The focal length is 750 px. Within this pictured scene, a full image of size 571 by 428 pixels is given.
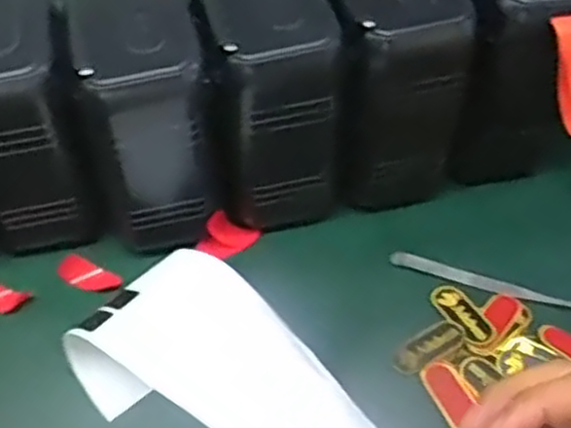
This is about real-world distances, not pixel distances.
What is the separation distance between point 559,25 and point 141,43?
24.0 cm

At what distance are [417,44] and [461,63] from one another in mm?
37

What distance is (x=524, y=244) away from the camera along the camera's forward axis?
1.712 feet

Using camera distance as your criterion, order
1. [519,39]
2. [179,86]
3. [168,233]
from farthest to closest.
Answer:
[168,233]
[519,39]
[179,86]

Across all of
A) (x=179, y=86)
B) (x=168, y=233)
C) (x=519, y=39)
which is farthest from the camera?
(x=168, y=233)

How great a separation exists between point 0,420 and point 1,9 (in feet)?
0.83

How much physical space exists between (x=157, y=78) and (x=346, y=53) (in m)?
0.12

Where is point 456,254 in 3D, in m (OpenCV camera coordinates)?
(0.114, 0.027, 0.510)

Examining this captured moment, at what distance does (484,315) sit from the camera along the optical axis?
0.49 m

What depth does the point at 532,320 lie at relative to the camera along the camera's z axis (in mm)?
477

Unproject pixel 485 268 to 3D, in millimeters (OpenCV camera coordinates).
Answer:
(132, 36, 507)

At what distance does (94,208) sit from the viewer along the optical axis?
1.569 feet

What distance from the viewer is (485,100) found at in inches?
19.15

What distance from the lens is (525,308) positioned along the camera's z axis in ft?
1.60

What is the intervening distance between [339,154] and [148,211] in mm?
133

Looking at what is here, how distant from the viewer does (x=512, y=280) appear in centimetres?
50.8

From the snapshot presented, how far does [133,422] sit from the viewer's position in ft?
1.59

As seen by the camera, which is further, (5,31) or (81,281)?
(81,281)

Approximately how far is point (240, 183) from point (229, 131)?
0.05m

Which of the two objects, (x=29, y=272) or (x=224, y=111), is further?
(x=29, y=272)

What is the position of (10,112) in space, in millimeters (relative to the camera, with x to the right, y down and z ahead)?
(-153, -57, 410)

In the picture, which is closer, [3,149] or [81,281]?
[3,149]

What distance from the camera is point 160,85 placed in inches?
15.88
